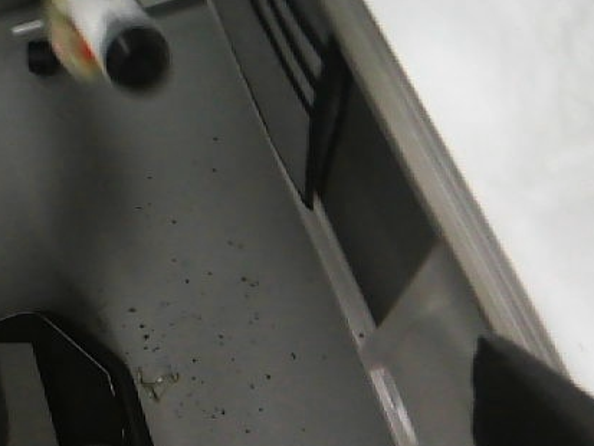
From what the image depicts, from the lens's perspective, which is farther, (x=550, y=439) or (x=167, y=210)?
(x=167, y=210)

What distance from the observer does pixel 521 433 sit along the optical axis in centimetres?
10.0

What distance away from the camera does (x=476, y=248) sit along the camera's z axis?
28.0 cm

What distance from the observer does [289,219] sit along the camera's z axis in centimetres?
114.4

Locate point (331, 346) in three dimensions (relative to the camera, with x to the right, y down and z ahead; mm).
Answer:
(51, 184, 1068)

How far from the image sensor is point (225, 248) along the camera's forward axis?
1.121 metres

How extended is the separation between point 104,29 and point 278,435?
922 millimetres

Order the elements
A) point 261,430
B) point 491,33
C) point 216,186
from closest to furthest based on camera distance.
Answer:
point 491,33 → point 261,430 → point 216,186

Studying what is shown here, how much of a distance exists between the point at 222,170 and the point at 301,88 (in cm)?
64.4

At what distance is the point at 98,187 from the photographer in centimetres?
115.0

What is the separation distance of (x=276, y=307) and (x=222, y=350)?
106 millimetres

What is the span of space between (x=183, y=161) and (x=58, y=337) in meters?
0.381

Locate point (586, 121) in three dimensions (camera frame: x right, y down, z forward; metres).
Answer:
(0.099, -0.035, 0.253)

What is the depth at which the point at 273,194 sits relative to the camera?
116.0 centimetres

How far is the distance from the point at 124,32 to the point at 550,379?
11.3 cm

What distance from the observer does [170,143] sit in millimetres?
1186

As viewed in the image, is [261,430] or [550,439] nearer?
[550,439]

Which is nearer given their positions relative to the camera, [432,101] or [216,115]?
[432,101]

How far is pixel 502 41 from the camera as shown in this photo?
272 mm

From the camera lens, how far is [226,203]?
1.151m

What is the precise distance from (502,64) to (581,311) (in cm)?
9.4

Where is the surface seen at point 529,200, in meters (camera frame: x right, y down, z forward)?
(0.085, -0.008, 0.267)

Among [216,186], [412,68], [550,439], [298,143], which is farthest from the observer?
[216,186]
